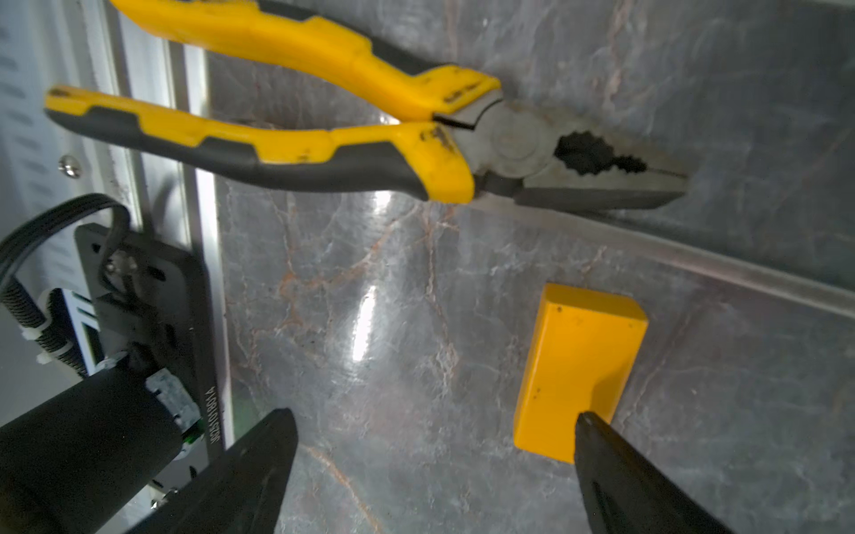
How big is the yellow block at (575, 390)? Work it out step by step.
Actual span ≈ 6.2 cm
Edges: (560, 460), (598, 292)
Span in the image = √((598 − 560)² + (460 − 292)²) = 172 px
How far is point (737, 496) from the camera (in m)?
0.115
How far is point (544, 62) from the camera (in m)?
0.084
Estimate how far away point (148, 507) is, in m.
0.241
